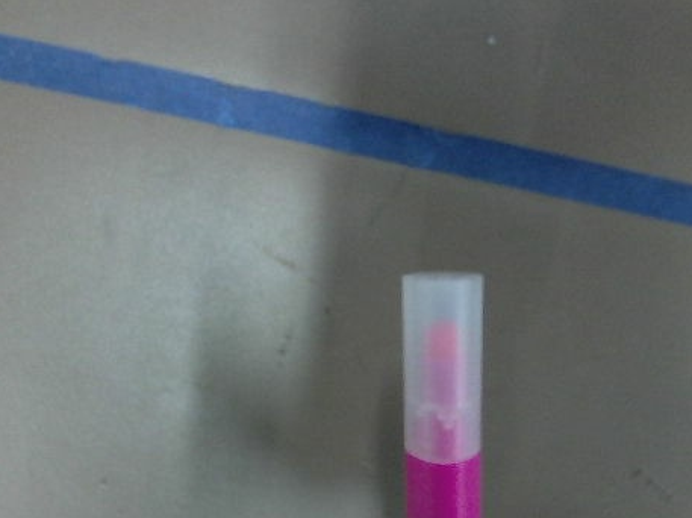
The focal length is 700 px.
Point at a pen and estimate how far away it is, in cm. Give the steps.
Pixel: (441, 300)
Endpoints: (408, 486), (479, 486)
Size in pixels = 479 - 408 = 71 px
Physical size ≈ 1.4 cm
Distance from the camera = focal length · physical size / size in pixels = 700 · 1.4 / 71 = 13.8 cm
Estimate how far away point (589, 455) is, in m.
0.19
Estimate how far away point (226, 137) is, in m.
0.16
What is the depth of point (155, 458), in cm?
18.0
